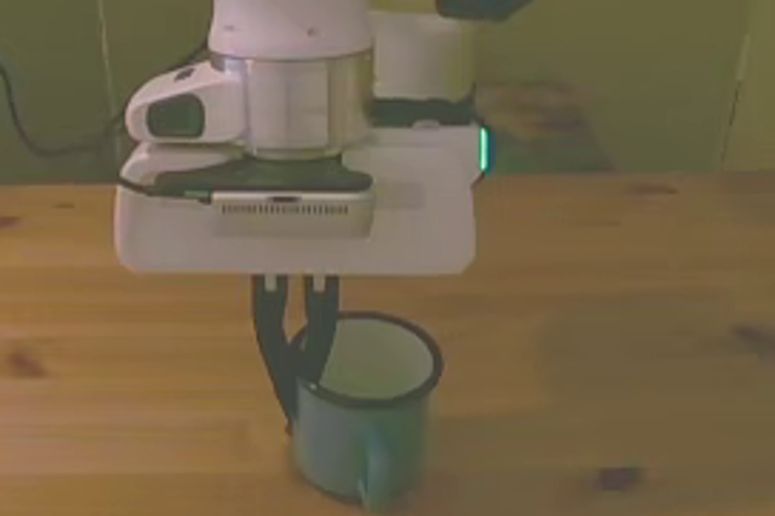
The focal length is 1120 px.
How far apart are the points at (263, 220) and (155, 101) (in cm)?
8.8
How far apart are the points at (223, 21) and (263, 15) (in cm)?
2.6
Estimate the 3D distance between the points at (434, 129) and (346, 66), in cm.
6.8
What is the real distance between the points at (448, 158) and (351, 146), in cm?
5.1
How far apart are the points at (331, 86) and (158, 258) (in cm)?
14.2
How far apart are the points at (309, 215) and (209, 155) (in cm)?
6.4
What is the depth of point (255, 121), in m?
0.565
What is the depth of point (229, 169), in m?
0.599
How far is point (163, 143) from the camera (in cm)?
58.7
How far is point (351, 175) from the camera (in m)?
0.595
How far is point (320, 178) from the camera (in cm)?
60.0
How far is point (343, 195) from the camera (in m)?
0.603
